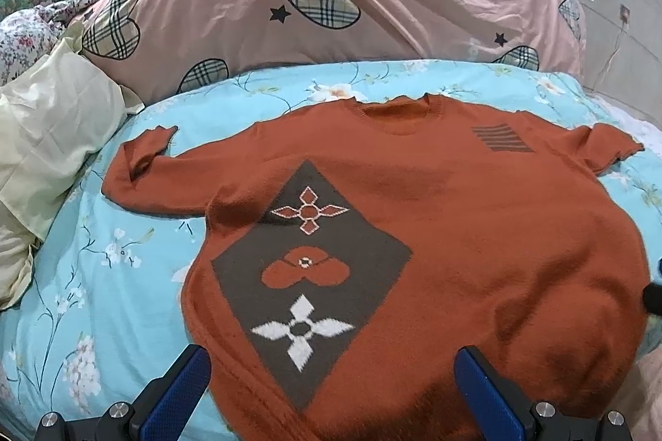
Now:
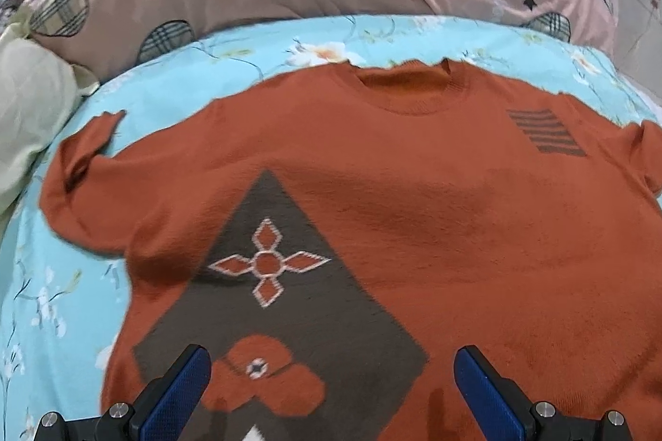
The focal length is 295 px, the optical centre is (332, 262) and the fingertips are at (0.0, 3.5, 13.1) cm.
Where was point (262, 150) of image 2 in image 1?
[299, 151]
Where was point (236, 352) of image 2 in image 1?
[291, 255]
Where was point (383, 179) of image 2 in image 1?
[380, 164]
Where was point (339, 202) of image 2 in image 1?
[354, 179]
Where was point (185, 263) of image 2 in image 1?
[255, 208]
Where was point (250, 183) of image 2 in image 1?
[296, 166]
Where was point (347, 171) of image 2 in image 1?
[358, 162]
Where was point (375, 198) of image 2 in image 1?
[375, 174]
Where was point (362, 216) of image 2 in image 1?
[367, 185]
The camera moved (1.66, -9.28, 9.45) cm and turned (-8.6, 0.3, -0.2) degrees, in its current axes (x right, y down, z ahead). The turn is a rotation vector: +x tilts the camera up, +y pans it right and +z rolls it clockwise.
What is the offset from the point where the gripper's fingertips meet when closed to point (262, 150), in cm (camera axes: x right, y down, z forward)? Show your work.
Same point in image 1: (299, 151)
Lens distortion: small
Without the rotation = (299, 151) rotated by (8.6, -0.3, 0.2) degrees = (295, 97)
Parallax in y = 97 - 150 = -53 px
Pixels from centre = 97 - 262 = -165 px
Depth = (focal length · move down - pixels from centre · move ahead) / parallax = (295 · (-9.28) - (-165) · 9.45) / (-53) = (-2737.6 - (-1559.25)) / (-53) = -1178.35 / (-53) = 22.2 cm
Right of the camera ≈ -5.6 cm
Down from the camera ≈ -9.1 cm
Offset = (right, down, depth) - fingertips = (-5.6, -9.1, 22.2) - (0.0, 3.5, 13.1) = (-5.6, -12.6, 9.1) cm
Between the fingers? no
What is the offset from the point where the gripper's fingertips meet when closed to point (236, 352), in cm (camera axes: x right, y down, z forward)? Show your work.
Same point in image 1: (291, 255)
Lens distortion: small
Without the rotation = (291, 255) rotated by (8.6, -0.3, 0.2) degrees = (289, 210)
Parallax in y = 210 - 352 = -142 px
Pixels from centre = 210 - 262 = -52 px
Depth = (focal length · move down - pixels from centre · move ahead) / parallax = (295 · (-9.28) - (-52) · 9.45) / (-142) = (-2737.6 - (-491.4)) / (-142) = -2246.2 / (-142) = 15.8 cm
Right of the camera ≈ -5.5 cm
Down from the camera ≈ 5.2 cm
Offset = (right, down, depth) - fingertips = (-5.5, 5.2, 15.8) - (0.0, 3.5, 13.1) = (-5.5, 1.7, 2.7) cm
Between the fingers? no
